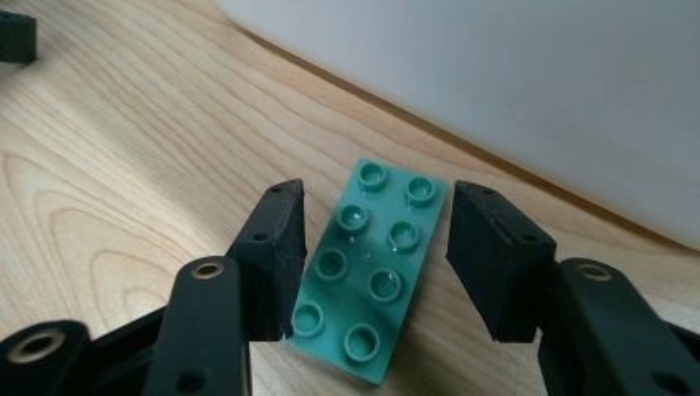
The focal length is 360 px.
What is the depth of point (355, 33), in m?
0.114
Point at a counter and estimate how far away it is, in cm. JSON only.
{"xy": [124, 165], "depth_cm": 14.7}
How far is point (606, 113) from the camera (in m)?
0.081
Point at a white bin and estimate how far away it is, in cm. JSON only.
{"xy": [537, 91], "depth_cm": 8.8}
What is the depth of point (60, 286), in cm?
12.5
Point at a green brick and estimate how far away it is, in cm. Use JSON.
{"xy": [370, 273], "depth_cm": 10.4}
